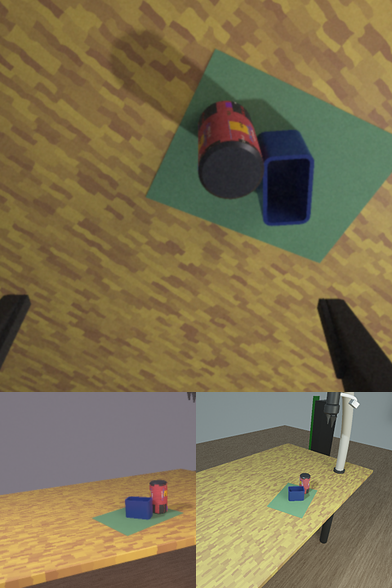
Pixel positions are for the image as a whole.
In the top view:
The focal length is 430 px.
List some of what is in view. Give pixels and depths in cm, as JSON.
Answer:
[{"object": "bin", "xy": [285, 178], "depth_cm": 55.9}, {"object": "can", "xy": [228, 151], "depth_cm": 40.7}]

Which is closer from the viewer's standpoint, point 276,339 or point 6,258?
point 6,258

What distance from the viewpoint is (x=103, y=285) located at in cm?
66.7

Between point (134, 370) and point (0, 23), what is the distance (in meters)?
0.601

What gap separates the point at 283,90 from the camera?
0.499 m

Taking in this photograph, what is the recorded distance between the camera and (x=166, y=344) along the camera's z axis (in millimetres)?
740

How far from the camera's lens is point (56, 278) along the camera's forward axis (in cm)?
66.0

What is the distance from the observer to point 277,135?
51.5cm

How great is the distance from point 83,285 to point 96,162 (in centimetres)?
21.8

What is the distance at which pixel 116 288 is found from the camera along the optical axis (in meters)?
0.670

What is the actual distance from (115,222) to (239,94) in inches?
9.83

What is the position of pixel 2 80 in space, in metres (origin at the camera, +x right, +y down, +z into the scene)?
(-0.225, -0.134, 0.497)

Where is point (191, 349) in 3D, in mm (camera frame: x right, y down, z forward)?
(-7, 268, 747)

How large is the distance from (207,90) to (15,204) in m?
0.307

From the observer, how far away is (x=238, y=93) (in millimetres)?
502

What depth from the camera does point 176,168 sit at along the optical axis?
55.5cm

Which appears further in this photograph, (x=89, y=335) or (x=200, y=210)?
(x=89, y=335)
